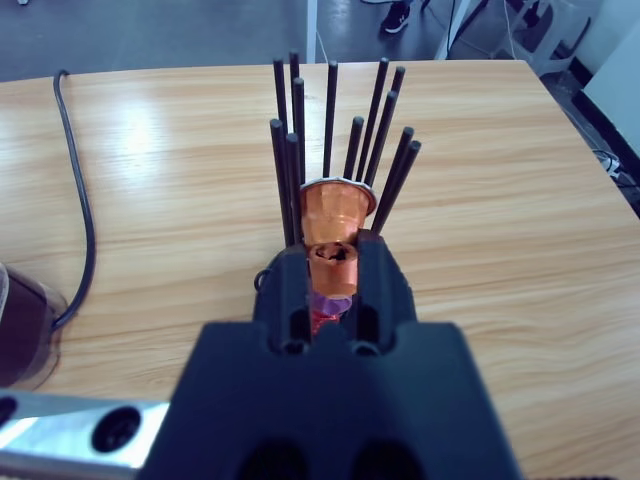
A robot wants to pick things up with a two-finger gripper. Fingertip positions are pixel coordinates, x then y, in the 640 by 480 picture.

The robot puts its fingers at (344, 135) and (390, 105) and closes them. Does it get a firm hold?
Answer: No

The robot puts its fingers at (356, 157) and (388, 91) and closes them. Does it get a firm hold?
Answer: No

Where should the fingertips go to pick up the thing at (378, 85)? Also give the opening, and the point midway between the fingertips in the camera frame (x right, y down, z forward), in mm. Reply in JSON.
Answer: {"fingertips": [[348, 116], [393, 125]], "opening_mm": 28, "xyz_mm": [26, -81, 180]}

